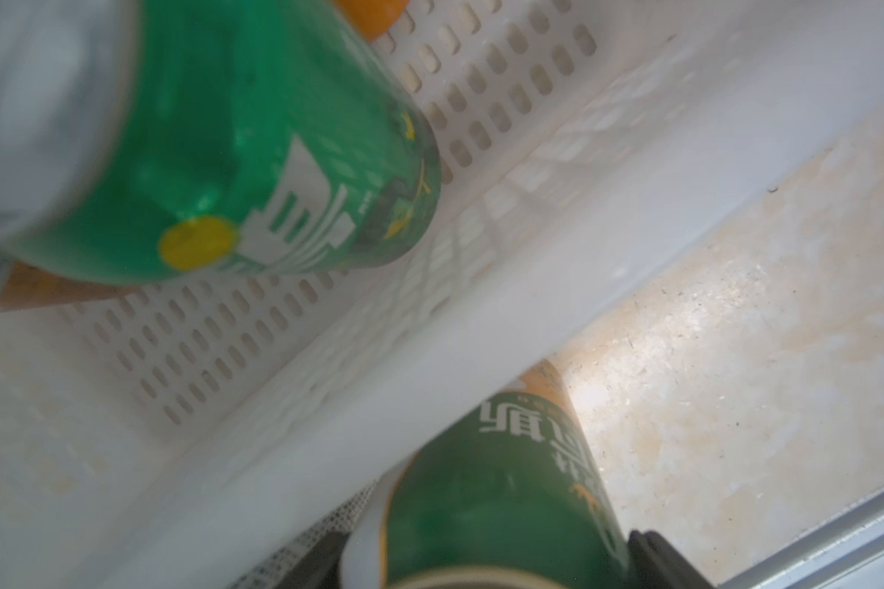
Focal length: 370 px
left/right shift for the white basket at (155, 429) ... left: 158 millimeters
the white basket at (155, 429) ahead of fingertips along the gripper's axis ... 78 millimeters
